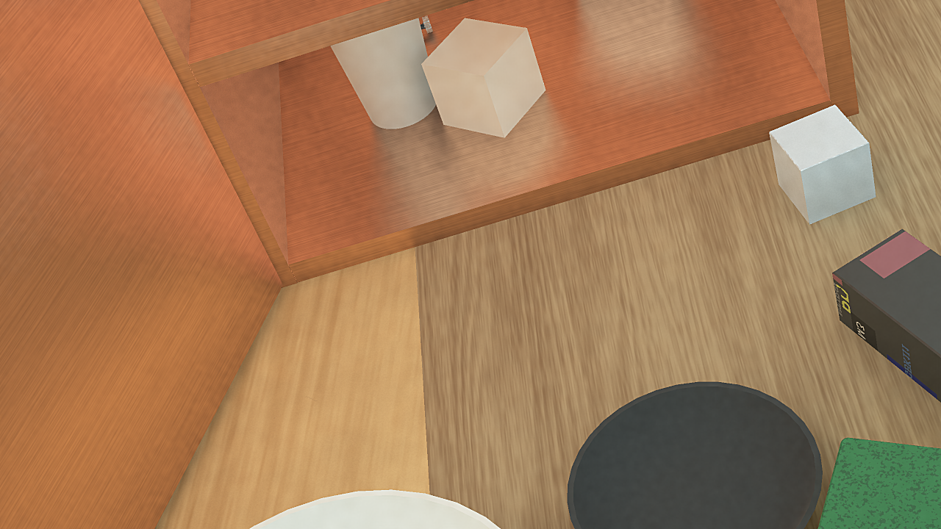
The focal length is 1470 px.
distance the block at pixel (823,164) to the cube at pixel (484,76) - 21.9cm
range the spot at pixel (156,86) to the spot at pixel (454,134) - 22.9cm
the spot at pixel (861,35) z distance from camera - 93.5cm
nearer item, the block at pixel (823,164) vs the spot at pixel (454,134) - the block at pixel (823,164)
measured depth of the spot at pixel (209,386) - 83.9cm
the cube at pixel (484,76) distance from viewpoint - 90.4cm
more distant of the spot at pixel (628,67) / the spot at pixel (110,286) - the spot at pixel (628,67)
